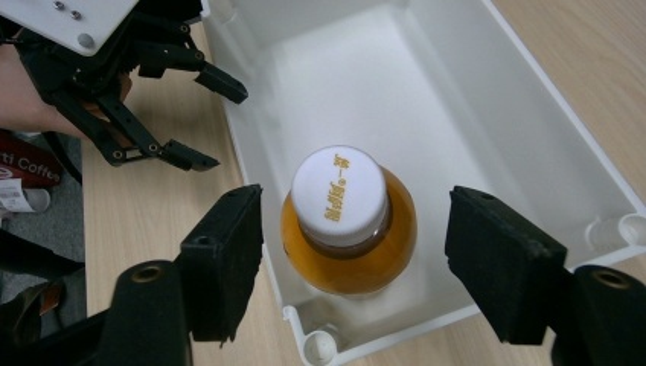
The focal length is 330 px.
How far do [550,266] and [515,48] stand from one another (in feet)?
0.646

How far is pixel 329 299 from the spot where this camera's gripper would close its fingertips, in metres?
0.158

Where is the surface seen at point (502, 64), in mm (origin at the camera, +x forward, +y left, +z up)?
(231, -126, 83)

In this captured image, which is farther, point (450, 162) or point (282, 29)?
point (282, 29)

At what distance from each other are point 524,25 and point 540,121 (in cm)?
15.8

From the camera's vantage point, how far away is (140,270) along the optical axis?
65mm

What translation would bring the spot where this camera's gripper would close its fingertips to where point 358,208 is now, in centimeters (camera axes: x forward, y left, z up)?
(-1.4, -0.2, -0.1)

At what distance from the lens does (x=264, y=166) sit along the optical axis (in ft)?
0.954

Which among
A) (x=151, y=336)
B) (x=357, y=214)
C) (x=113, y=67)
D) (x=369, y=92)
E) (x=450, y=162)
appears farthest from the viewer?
(x=369, y=92)

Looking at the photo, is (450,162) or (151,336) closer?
(151,336)

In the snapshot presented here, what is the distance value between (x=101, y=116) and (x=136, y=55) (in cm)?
4.9

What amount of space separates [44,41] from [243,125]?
0.464 feet

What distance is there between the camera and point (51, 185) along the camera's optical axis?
1109mm

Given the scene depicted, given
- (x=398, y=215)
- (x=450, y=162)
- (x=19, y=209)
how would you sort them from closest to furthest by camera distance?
(x=398, y=215) < (x=450, y=162) < (x=19, y=209)

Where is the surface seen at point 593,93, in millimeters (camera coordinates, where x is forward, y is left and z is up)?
(281, -232, 76)

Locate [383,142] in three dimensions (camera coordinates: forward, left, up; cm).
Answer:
(28.7, -5.2, 3.5)

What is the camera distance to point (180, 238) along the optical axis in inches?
11.18

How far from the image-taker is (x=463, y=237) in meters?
0.093

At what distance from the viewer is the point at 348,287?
132 mm

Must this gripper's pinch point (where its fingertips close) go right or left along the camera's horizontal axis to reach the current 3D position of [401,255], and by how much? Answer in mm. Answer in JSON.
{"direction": "right", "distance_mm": 22}

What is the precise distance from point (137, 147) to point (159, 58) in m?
0.068

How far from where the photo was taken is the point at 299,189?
103mm

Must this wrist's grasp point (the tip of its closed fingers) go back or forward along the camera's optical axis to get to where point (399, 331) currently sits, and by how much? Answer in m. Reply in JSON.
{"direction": "forward", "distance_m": 0.054}

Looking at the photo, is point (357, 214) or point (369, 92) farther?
point (369, 92)

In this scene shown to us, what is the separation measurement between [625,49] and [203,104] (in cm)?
39.1

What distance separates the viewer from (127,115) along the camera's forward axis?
22.4 cm

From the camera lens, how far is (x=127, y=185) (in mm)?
309
